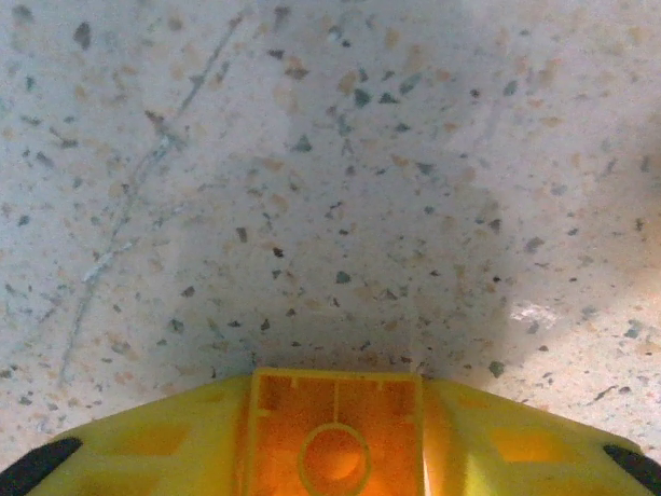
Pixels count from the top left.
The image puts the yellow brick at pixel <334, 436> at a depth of 84 mm.
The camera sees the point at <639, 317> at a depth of 80 mm.
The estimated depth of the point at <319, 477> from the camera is 84 mm.
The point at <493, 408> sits 74 mm from the camera.
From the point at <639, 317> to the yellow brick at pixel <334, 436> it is 64 mm.
